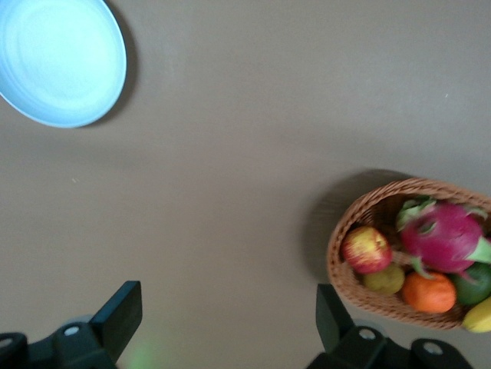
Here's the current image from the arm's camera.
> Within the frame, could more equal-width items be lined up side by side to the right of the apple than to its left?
no
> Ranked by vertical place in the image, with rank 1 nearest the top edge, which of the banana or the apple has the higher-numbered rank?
the banana
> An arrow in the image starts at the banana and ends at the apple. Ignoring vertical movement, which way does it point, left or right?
left
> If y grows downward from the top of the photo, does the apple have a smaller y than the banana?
yes
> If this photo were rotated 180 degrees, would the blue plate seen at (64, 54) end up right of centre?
yes
